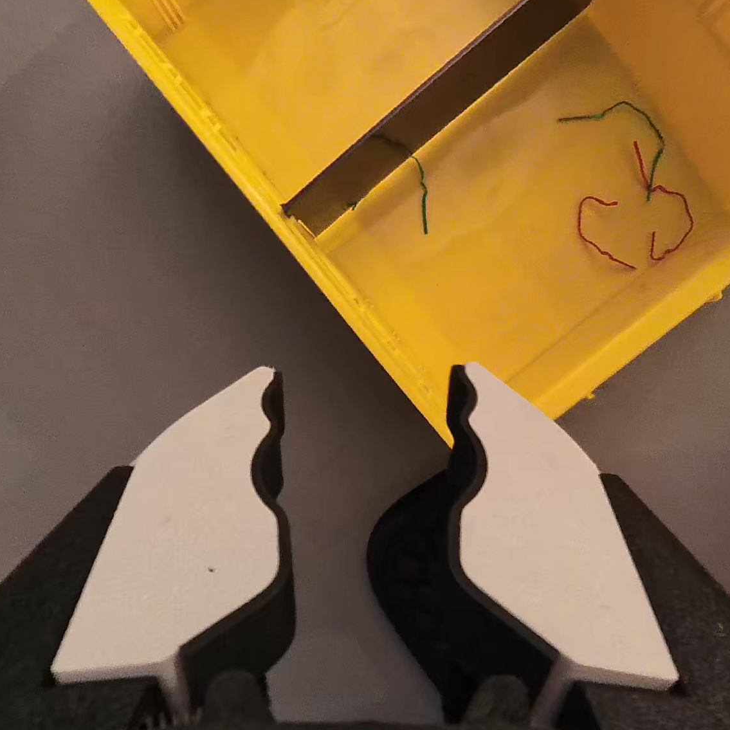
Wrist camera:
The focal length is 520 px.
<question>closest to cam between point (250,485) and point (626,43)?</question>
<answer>point (250,485)</answer>
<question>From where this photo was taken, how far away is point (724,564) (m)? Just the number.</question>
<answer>0.298</answer>
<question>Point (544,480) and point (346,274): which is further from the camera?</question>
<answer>point (346,274)</answer>
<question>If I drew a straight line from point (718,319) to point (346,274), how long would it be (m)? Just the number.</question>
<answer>0.211</answer>
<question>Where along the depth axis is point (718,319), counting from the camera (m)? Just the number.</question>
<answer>0.293</answer>
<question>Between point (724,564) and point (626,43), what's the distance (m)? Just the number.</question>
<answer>0.296</answer>
